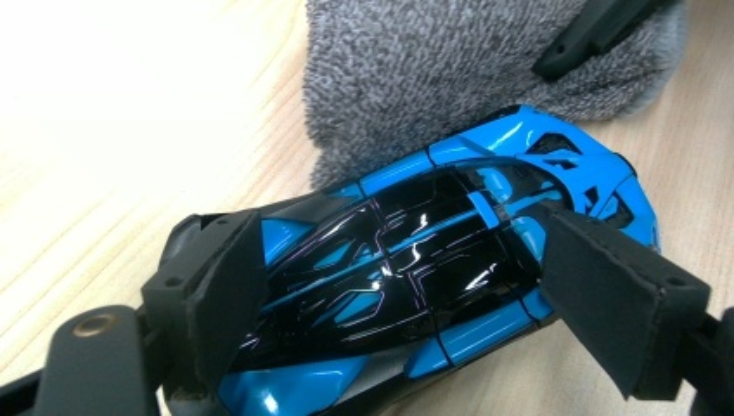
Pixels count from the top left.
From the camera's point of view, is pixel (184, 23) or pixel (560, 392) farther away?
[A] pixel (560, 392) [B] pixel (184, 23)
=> B
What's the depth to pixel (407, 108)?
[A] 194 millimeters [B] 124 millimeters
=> B
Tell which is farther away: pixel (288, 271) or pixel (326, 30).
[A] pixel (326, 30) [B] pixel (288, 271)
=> A
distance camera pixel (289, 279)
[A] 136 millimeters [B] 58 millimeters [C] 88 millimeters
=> C
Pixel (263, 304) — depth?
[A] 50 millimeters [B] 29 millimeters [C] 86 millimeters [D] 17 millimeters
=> C
